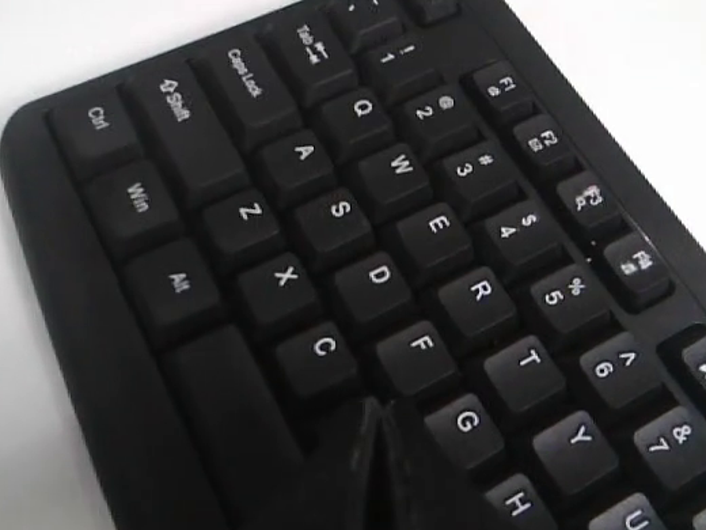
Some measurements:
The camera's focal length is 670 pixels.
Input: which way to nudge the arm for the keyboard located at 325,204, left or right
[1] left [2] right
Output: [1] left
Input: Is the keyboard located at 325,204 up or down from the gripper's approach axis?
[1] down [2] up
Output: [2] up
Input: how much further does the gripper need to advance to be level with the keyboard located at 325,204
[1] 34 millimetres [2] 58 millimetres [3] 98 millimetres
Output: [2] 58 millimetres
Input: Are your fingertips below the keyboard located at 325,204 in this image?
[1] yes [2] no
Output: [1] yes
